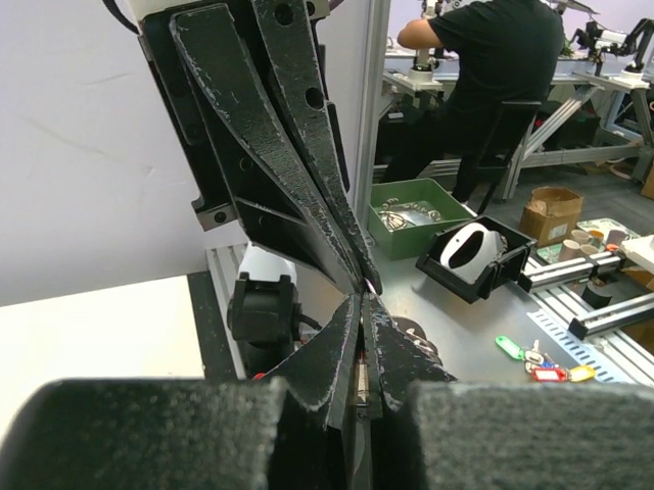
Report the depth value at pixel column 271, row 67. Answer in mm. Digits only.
181

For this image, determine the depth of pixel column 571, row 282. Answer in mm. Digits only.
791

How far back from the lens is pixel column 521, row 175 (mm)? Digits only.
3338

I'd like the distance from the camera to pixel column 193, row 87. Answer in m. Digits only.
0.185

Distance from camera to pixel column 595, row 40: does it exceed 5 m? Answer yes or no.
No.

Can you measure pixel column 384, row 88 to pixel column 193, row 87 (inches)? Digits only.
80.5

